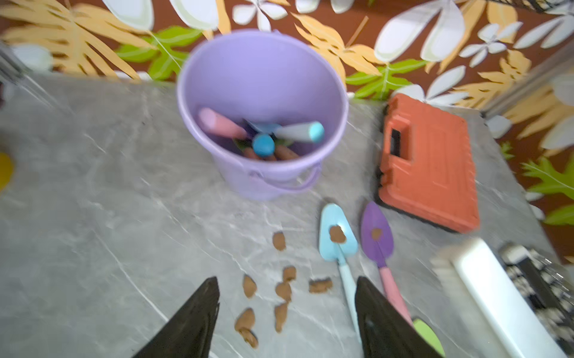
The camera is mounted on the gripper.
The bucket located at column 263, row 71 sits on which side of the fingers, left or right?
left
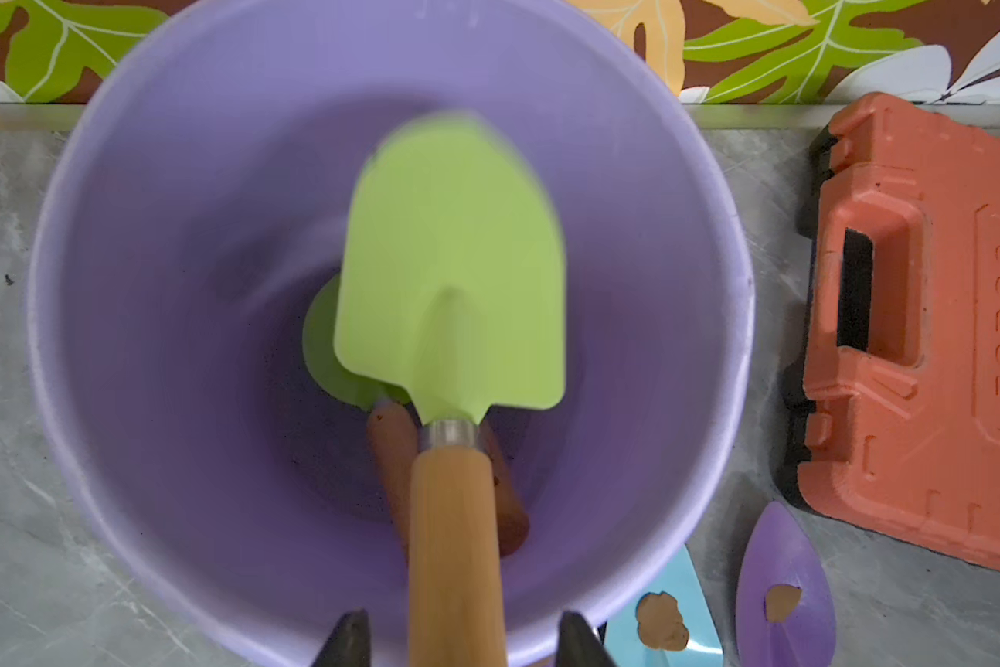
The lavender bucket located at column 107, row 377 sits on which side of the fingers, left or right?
left
